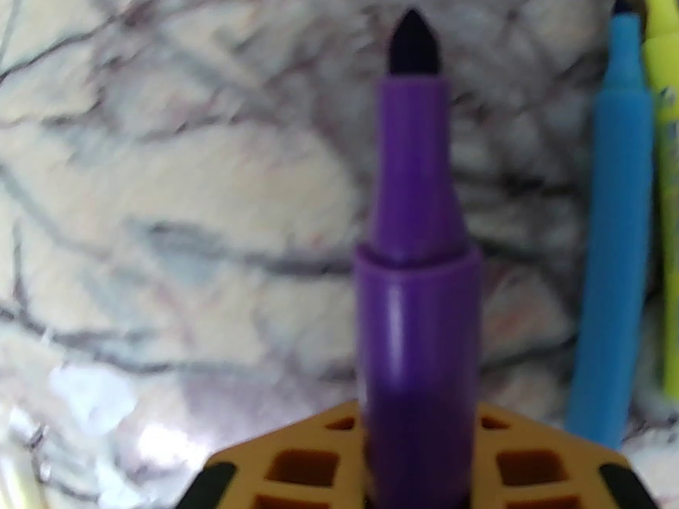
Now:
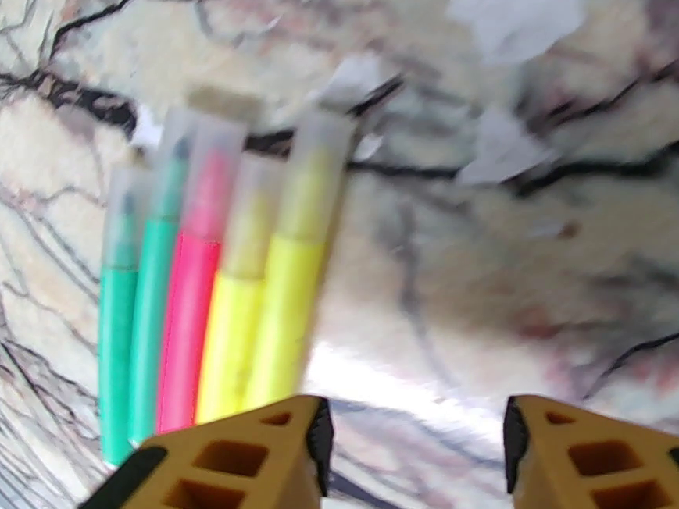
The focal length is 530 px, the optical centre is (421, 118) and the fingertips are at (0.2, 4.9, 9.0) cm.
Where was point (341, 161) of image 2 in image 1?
[34, 480]
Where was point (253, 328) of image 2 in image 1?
out of view
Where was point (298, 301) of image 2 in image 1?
out of view
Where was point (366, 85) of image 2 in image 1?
[27, 432]
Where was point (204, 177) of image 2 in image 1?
out of view
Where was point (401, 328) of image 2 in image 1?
out of view
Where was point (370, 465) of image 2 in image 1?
out of view
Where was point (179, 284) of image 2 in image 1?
out of view
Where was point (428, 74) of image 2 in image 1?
[56, 430]
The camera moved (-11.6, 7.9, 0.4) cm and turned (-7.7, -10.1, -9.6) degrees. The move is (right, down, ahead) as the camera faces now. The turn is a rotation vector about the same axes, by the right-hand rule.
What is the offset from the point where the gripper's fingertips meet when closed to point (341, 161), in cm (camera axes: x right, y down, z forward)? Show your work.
Match in image 1: (34, 480)
Lens distortion: too large to triangulate
Estimated depth: about 14.4 cm
Right of the camera = (x - centre x) * depth / focal length = (341 - 421) * 14.4 / 530 = -2.2 cm
Down from the camera = (y - centre y) * depth / focal length = (161 - 118) * 14.4 / 530 = 1.2 cm
From the fingertips = (right, down, depth) - fingertips = (-2.2, 1.2, 14.4) - (0.2, 4.9, 9.0) = (-2.4, -3.7, 5.4) cm
Is that point where the fingertips would close? no
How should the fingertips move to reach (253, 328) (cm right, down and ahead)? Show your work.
Match in image 1: out of view, so can't triangulate
Estimated depth: about 13.8 cm
Right of the camera: about -4.8 cm
Down from the camera: about 6.1 cm
From the fingertips = (right, down, depth) - fingertips = (-4.8, 6.1, 13.8) - (0.2, 4.9, 9.0) = (-5.0, 1.2, 4.8) cm
Is that point where the fingertips would close? no
